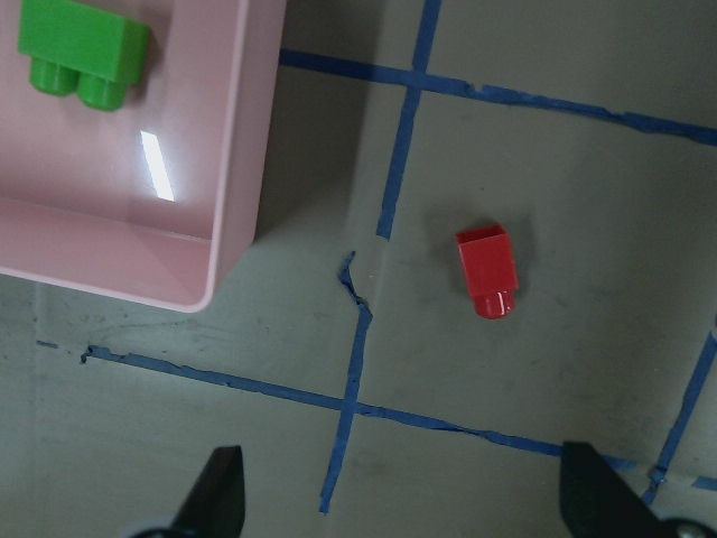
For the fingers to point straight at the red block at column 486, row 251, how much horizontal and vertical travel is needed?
66mm to the right and 50mm up in the gripper frame.
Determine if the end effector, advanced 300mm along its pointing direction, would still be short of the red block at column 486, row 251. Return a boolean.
false
